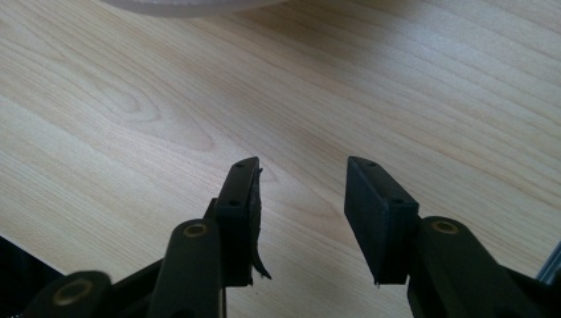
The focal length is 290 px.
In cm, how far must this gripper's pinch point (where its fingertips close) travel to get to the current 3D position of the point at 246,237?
4.4

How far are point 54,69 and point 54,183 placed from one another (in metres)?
0.070

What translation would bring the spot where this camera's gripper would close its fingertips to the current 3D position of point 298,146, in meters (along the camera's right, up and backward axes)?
(0.001, 0.013, -0.046)

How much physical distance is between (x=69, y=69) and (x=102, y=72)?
22 mm

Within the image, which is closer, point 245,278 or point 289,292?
point 245,278

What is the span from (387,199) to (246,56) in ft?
0.386

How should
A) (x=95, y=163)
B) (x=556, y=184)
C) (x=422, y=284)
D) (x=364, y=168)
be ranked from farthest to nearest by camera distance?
(x=95, y=163), (x=556, y=184), (x=364, y=168), (x=422, y=284)

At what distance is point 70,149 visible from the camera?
0.175m

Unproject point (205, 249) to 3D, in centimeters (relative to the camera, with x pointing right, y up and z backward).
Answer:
(-1.6, -2.0, -6.3)

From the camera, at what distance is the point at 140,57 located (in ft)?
0.543

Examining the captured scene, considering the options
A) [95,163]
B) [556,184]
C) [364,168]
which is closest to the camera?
[364,168]

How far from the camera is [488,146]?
14.7 centimetres

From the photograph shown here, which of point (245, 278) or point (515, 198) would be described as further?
point (515, 198)

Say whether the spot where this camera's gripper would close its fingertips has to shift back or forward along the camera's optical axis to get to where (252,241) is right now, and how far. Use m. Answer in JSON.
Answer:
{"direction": "back", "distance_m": 0.036}

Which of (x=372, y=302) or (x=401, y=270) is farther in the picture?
(x=372, y=302)

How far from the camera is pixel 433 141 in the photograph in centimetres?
15.0

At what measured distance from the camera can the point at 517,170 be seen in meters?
0.146

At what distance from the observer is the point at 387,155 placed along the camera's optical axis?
153mm

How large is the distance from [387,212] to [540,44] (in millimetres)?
141

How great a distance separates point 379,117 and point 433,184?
0.150 ft

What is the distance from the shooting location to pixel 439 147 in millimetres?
150

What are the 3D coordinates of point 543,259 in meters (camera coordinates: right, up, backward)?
(0.136, -0.052, -0.148)

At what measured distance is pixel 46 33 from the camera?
0.562 feet

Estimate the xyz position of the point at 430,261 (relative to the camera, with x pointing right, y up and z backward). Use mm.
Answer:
(33, -22, -62)

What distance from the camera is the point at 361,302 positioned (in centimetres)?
16.1

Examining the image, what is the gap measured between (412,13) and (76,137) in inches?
8.01

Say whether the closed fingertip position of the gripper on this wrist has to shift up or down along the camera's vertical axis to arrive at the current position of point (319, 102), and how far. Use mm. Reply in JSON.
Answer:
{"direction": "up", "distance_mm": 37}
